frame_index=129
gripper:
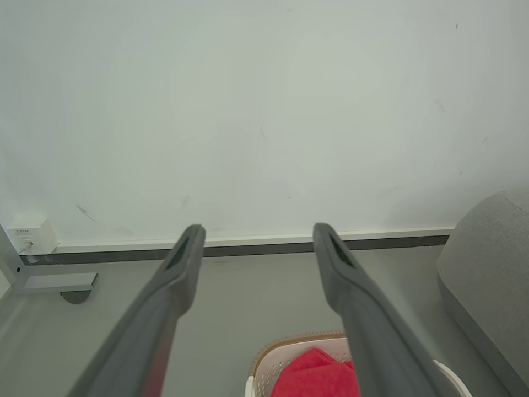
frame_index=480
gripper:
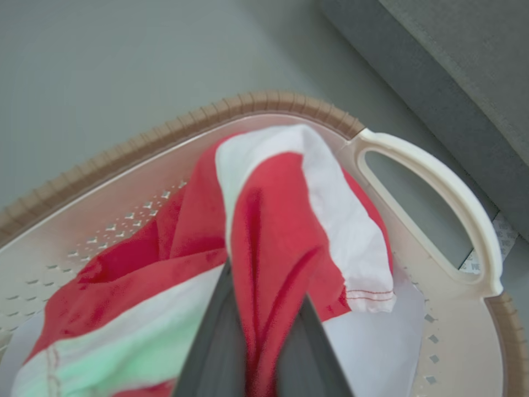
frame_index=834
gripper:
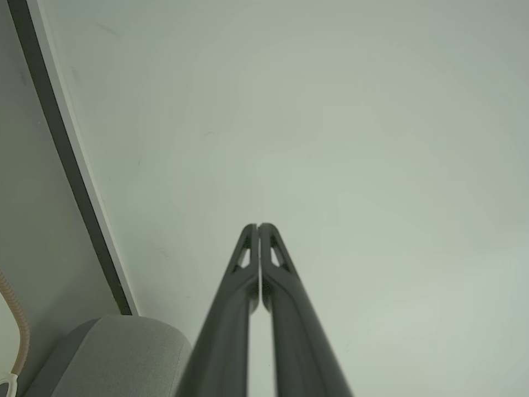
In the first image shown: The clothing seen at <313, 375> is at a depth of 378 mm.
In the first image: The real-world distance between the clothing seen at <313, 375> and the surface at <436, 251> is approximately 683 mm.
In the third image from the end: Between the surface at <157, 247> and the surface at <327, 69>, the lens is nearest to the surface at <327, 69>.
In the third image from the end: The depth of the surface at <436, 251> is 860 mm.
